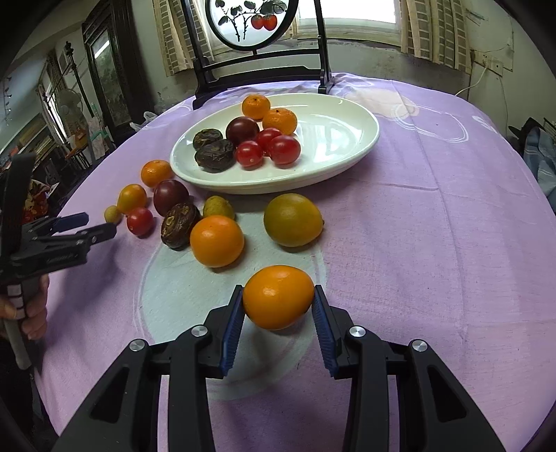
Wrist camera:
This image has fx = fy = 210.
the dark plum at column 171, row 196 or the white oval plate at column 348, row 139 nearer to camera the dark plum
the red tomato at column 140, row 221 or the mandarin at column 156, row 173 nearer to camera the red tomato
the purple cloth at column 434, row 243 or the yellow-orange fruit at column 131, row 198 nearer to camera the purple cloth
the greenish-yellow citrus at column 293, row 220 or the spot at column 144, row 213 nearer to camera the greenish-yellow citrus at column 293, row 220
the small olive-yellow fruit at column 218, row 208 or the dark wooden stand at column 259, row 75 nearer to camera the small olive-yellow fruit
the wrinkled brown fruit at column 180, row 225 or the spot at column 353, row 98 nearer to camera the wrinkled brown fruit at column 180, row 225
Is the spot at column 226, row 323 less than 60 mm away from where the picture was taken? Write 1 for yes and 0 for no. 0
